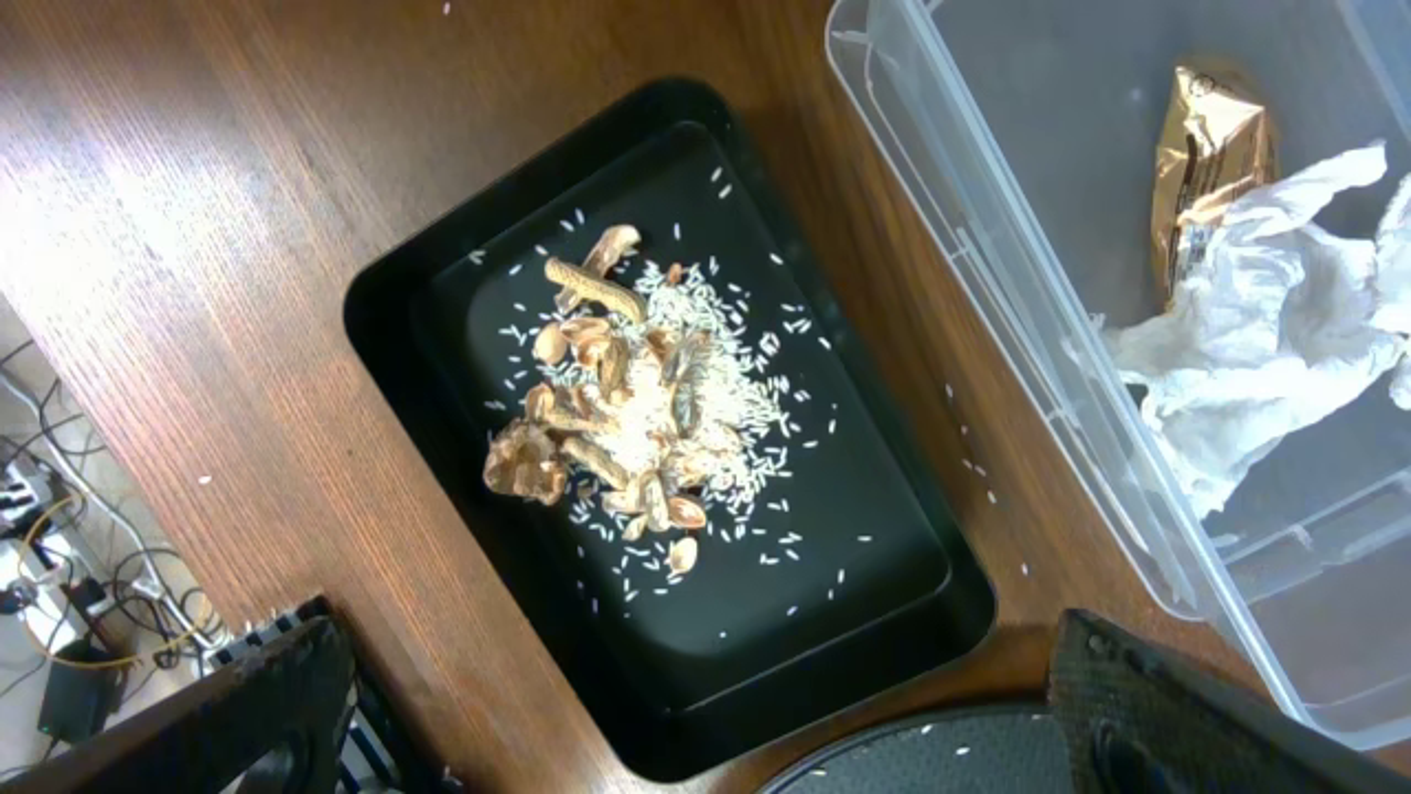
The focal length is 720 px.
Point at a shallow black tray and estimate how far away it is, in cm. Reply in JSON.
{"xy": [708, 669], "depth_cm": 36.4}
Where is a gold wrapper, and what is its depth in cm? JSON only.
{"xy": [1218, 162], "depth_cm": 27.1}
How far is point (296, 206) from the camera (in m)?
0.34
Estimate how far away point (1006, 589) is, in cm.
34.1
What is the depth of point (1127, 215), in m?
0.30
